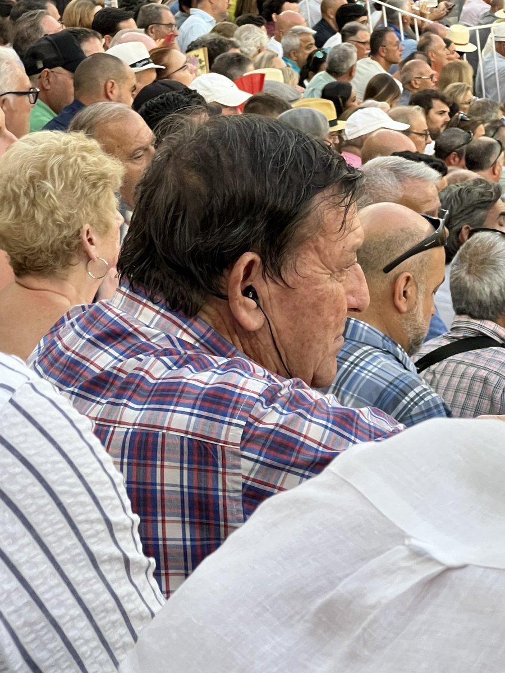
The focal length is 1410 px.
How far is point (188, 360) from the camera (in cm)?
166.2
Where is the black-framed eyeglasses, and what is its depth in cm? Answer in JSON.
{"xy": [427, 241], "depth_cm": 228.1}
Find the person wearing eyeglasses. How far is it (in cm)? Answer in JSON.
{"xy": [393, 314], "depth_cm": 225.7}
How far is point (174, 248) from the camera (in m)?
1.757
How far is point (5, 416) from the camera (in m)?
1.430
